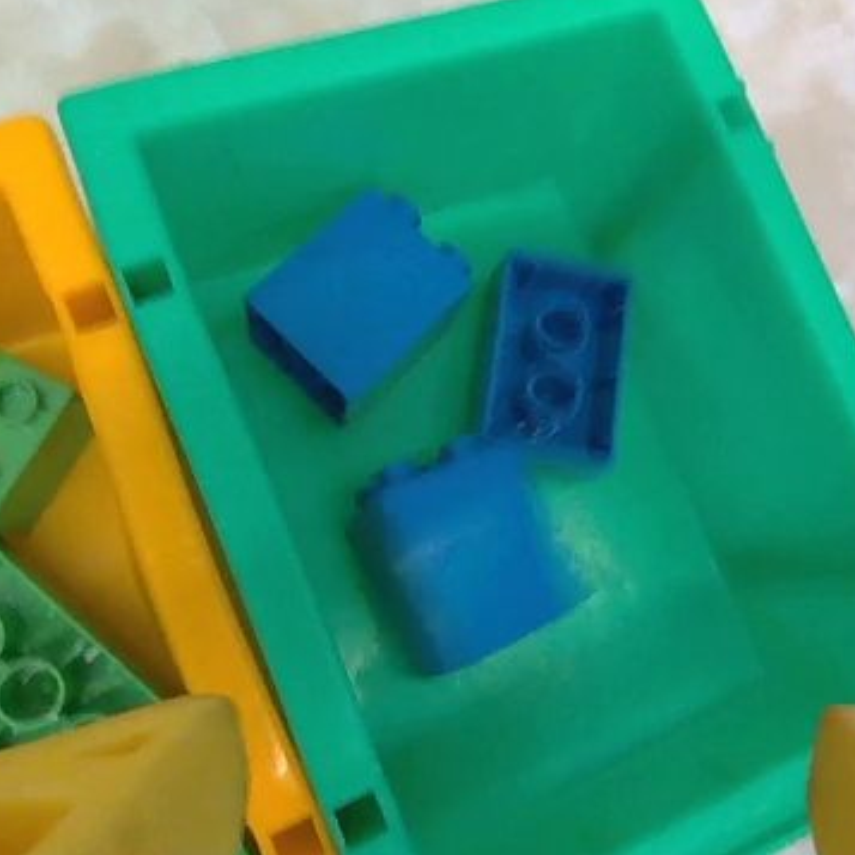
(1) Tell me the distance between the small blue studded plastic brick @ column 453, row 535 and the green lego brick @ column 1, row 432. [m] Return JSON.
Solution: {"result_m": 0.092}
(2) Is the small blue studded plastic brick @ column 453, row 535 small enough across to fit a 0.079 meters opening? Return JSON.
Solution: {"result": true}
(3) The green lego brick @ column 1, row 432 is how far from the camera, in m? Return JSON.
Solution: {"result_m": 0.183}
(4) From the camera, how far is the small blue studded plastic brick @ column 453, row 535, in m? Return JSON.
Solution: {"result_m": 0.198}
